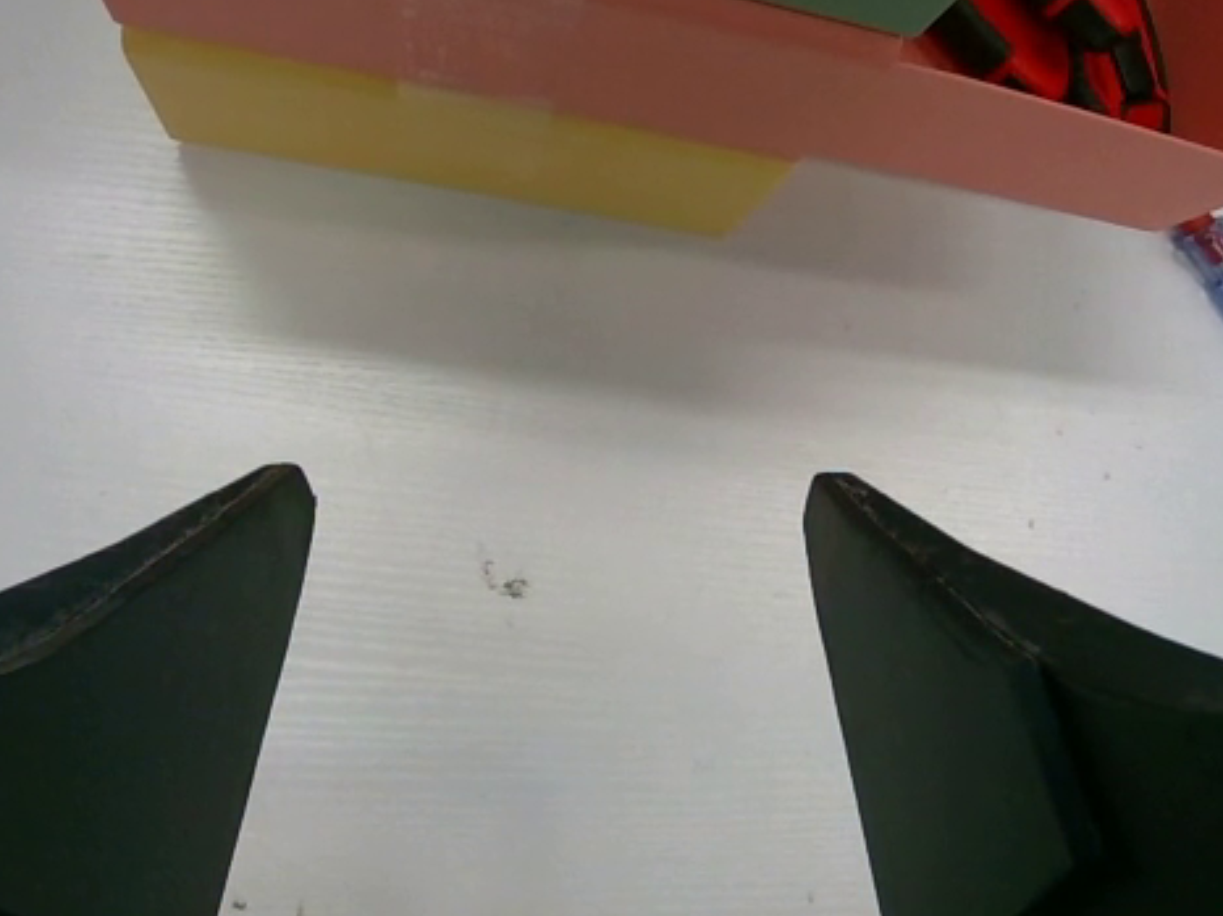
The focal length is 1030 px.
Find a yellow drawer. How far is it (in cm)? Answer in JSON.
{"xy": [450, 148], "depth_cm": 32.6}
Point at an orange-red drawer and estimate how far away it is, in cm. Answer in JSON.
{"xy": [555, 59], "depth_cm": 26.2}
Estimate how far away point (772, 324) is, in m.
0.377
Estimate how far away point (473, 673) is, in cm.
33.2
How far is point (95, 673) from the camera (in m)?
0.087
